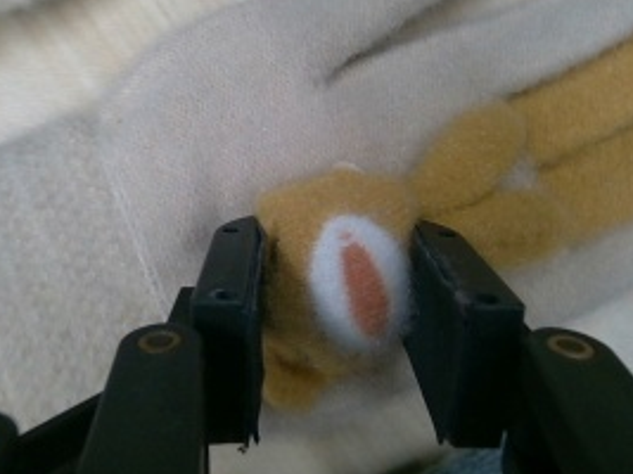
- i need the depth for the spot at pixel <510, 425>
In m, please.
- 0.073m.
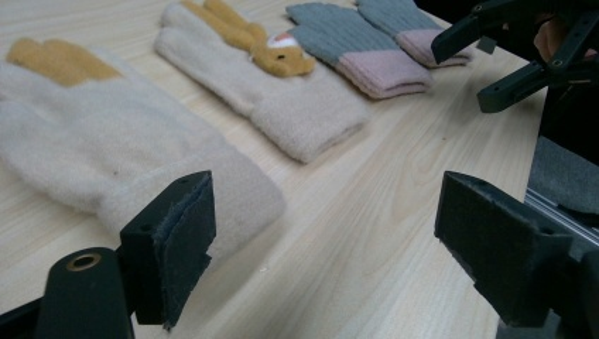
- i need the depth for the spot at pixel <240, 85>
In m, please.
- 0.220m.
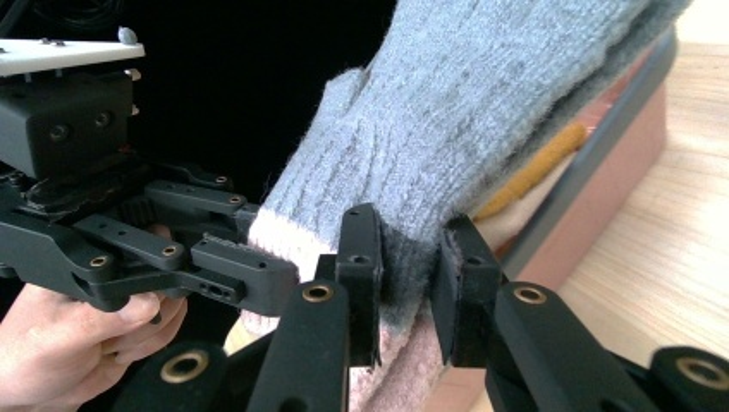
- i need the depth for the spot at pixel <38, 363>
In m, please.
- 0.162m.
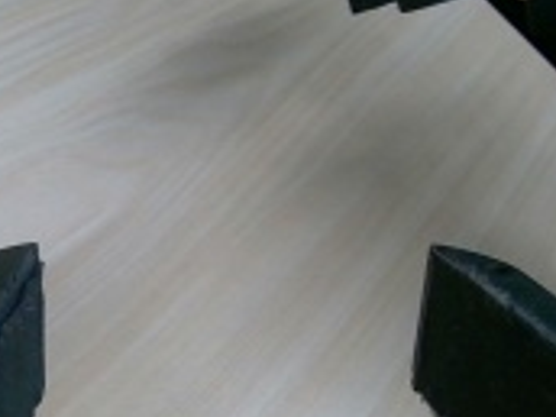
- i need the depth for the spot at pixel <105, 21>
In m, please.
- 0.298m.
